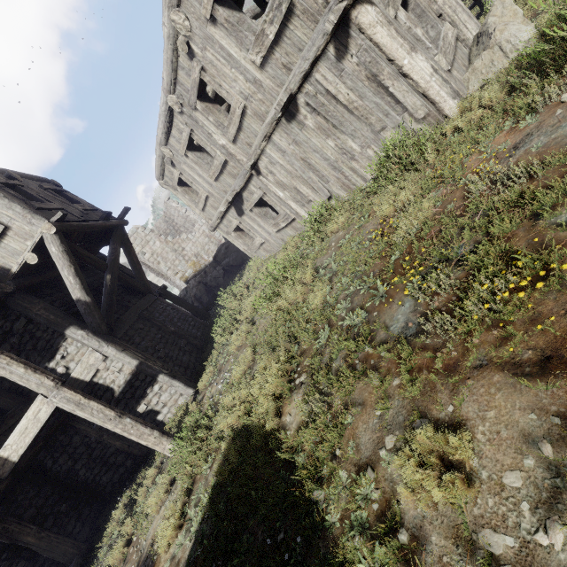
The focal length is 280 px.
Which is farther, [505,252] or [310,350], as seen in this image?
[310,350]

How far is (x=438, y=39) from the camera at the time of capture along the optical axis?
5.36 meters

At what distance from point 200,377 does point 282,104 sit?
7.80 metres

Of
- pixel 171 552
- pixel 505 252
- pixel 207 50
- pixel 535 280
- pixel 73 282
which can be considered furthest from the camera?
pixel 73 282

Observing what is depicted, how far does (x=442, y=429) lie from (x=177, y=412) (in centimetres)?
862

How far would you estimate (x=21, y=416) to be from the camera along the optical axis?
7684 mm

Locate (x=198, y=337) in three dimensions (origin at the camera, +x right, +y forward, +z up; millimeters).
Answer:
(-3685, 12219, -2310)

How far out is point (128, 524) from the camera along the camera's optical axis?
6340 mm

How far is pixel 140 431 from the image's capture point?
6.56 metres

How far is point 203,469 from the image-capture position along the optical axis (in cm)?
496

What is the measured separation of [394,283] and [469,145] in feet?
7.53

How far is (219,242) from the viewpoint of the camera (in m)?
25.4

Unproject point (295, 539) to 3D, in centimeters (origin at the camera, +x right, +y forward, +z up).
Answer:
(11, 254, -229)

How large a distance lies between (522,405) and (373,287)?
236 cm

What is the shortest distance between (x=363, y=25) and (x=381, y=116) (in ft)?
4.87

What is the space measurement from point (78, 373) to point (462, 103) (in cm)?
1116

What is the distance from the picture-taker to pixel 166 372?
8.71 m

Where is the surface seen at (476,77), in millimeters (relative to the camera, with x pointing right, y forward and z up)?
(3406, 5012, 3641)

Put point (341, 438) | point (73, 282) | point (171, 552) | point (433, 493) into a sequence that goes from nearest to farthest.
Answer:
point (433, 493) → point (341, 438) → point (171, 552) → point (73, 282)

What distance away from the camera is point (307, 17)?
191 inches

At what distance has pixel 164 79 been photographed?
24.0ft

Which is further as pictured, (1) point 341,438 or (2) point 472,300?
(1) point 341,438

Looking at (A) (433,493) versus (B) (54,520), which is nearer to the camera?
(A) (433,493)
